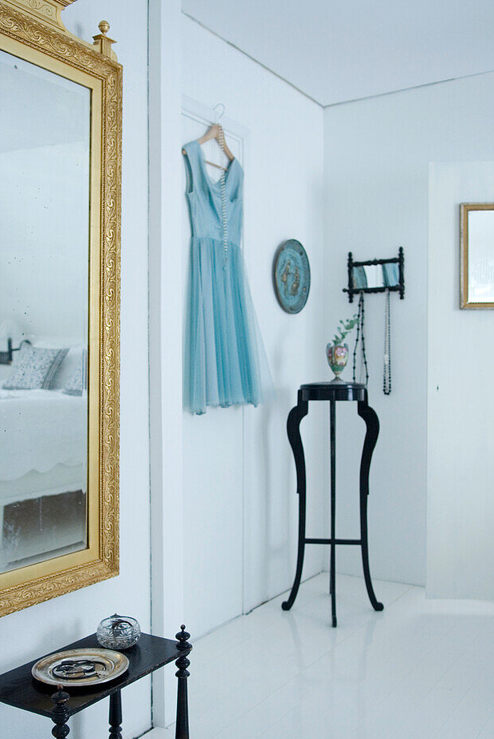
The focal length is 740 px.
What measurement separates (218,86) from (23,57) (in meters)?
1.60

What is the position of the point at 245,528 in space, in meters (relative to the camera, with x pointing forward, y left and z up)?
(3.47, 0.01, -0.75)

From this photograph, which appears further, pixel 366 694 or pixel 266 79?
pixel 266 79

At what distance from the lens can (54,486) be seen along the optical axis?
6.29ft

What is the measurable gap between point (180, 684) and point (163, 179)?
1.48 m

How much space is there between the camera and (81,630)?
2048 millimetres

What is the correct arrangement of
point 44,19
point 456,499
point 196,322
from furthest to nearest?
point 456,499 > point 196,322 > point 44,19

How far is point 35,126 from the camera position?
1869 millimetres

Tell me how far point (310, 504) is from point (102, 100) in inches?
103

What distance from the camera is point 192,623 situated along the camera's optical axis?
3086mm

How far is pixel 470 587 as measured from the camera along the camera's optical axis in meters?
3.61

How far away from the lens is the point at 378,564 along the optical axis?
4038 mm

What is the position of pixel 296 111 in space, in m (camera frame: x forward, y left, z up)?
(3.95, -0.26, 1.36)

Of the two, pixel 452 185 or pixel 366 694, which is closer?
pixel 366 694

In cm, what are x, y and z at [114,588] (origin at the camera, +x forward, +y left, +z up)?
(217, 39, -65)

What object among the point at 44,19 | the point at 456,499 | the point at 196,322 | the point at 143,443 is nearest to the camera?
the point at 44,19

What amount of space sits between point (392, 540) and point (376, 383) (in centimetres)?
85

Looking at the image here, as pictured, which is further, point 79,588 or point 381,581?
point 381,581

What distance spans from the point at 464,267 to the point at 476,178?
43 cm

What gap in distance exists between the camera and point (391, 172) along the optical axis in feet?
13.2

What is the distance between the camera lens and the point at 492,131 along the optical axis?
3.75m

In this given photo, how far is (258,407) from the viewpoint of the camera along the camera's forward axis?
3.59m

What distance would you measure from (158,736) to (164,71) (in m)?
2.07
